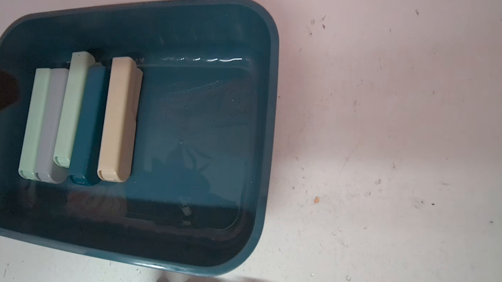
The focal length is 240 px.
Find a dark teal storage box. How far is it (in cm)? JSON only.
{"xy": [180, 219], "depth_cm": 28.1}
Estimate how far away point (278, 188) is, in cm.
26.4
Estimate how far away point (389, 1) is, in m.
0.272
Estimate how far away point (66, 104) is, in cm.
30.0
